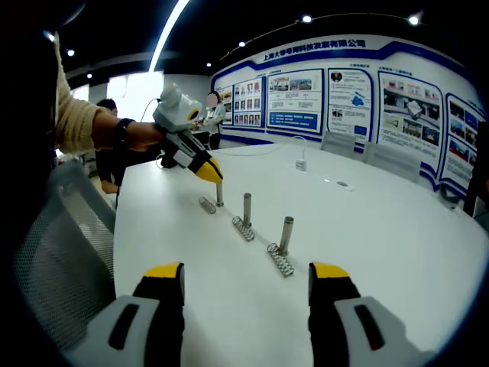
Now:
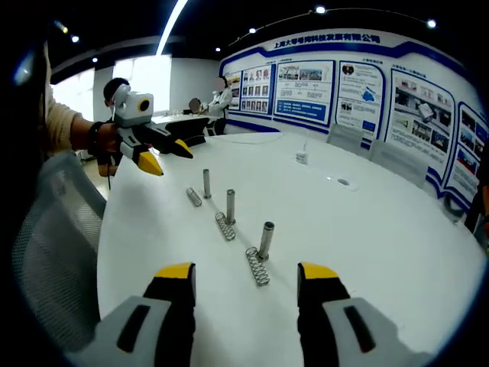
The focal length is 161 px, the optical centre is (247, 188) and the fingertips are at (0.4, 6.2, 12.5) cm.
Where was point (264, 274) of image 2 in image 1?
[288, 266]
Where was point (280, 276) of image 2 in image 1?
[301, 268]
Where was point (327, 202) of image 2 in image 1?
[330, 203]
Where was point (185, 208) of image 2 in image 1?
[200, 216]
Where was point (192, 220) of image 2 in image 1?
[209, 226]
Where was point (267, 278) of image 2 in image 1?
[292, 269]
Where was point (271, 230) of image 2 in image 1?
[291, 224]
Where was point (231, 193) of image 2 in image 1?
[248, 196]
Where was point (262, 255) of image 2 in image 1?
[282, 251]
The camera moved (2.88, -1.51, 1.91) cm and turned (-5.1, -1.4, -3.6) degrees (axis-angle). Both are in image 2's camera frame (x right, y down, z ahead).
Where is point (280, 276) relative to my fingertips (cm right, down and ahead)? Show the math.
Match in image 1: (301, 268)
Lens distortion: noticeable, but triangulation still works here
Corrected for the turn = (301, 268) rotated by (5.1, 1.4, 3.6) degrees = (299, 255)
Disparity in y = 255 - 276 = -21 px
Pixels from centre = 255 - 188 = 67 px
Depth = (focal length * move down - pixels from centre * move ahead) / disparity = (161 * (-1.51) - 67 * 1.91) / (-21) = (-243.11 - 127.97) / (-21) = -371.08 / (-21) = 17.7 cm
Right of the camera: about 4.2 cm
Down from the camera: about 10.9 cm
Offset = (right, down, depth) - fingertips = (4.2, 10.9, 17.7) - (0.4, 6.2, 12.5) = (3.8, 4.7, 5.2) cm
Would the fingertips close on that exact spot? no
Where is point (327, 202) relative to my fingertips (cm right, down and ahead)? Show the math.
Match in image 1: (330, 203)
Lens distortion: small
Corrected for the turn = (330, 203) rotated by (5.1, 1.4, 3.6) degrees = (334, 194)
Disparity in y = 194 - 202 = -8 px, too small to triangulate
Depth by eye: about 31.7 cm
Right of the camera: about 17.4 cm
Down from the camera: about 3.0 cm
Offset = (right, down, depth) - fingertips = (17.4, 3.0, 31.7) - (0.4, 6.2, 12.5) = (17.0, -3.2, 19.2) cm
Would the fingertips close on that exact spot? no
